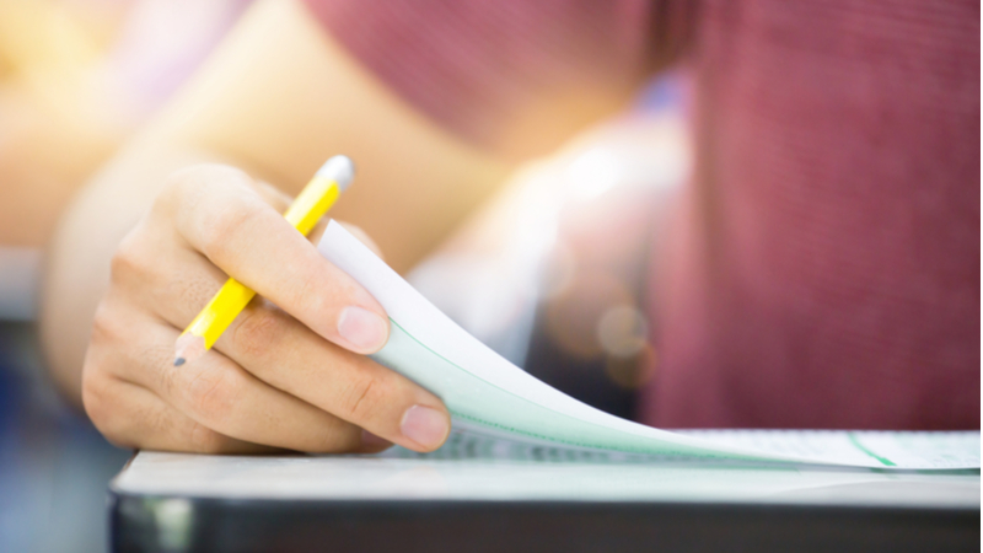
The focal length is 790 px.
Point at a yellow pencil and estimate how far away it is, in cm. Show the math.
Pixel: (238, 291)
Endpoints: (175, 365), (349, 161)
Span in pixels = √((349 - 175)² + (365 - 161)²) = 268 px
Real span ≈ 7.5 cm
Depth = focal length · real span / span in pixels = 790 · 7.5 / 268 = 22.1 cm
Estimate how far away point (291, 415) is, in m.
0.227
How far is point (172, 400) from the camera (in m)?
0.230
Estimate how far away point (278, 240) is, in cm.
21.8
